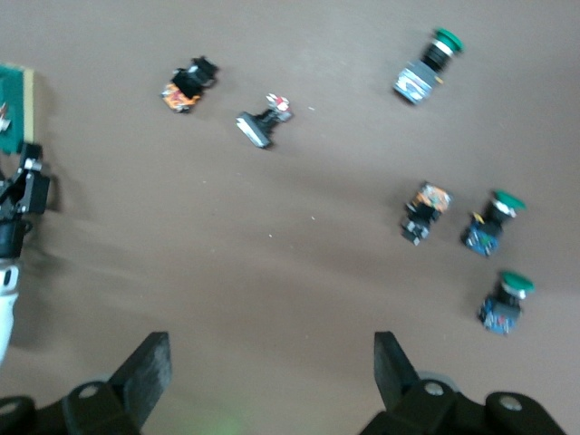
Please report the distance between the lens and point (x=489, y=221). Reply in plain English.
Looking through the camera, point (x=489, y=221) is about 0.430 metres away.
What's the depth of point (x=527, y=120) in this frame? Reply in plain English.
The camera is separated from point (x=527, y=120) by 0.410 metres.
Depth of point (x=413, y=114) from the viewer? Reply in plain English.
Judging by eye, point (x=413, y=114) is 0.430 metres from the camera.
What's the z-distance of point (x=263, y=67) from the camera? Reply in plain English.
Relative to the camera, point (x=263, y=67) sits at a depth of 0.446 metres.
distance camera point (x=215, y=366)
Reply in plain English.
Point (x=215, y=366) has a depth from the camera of 0.590 metres.
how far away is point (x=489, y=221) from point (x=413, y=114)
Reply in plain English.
The vector from point (x=413, y=114) to point (x=489, y=221) has a length of 0.162 metres.
